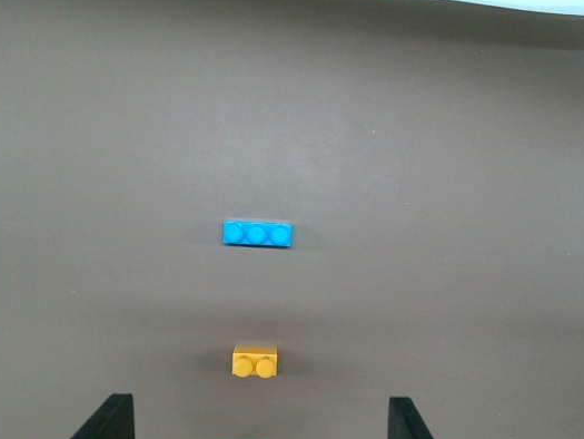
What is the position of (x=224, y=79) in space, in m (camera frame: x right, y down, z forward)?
(-0.098, -0.202, 0.635)

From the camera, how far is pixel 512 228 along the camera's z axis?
658 millimetres

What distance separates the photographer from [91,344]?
62.6 centimetres

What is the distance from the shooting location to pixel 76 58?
62.4 centimetres

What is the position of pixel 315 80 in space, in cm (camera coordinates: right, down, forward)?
(3.4, -20.2, 64.2)

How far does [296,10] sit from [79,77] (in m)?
0.327

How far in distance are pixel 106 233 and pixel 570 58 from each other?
2.435ft

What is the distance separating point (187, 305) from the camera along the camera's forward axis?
24.93 inches

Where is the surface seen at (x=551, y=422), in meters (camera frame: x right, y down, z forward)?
(0.411, 0.322, 0.662)

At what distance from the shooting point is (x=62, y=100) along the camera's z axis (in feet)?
2.046

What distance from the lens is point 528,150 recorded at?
65.9cm

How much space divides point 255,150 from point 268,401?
37.6 centimetres

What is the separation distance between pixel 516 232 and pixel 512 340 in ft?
0.551

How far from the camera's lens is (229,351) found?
0.636 meters

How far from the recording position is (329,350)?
644mm

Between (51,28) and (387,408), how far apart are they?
74.6cm

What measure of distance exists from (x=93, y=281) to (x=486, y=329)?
23.54 inches

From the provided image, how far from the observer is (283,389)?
64.1cm
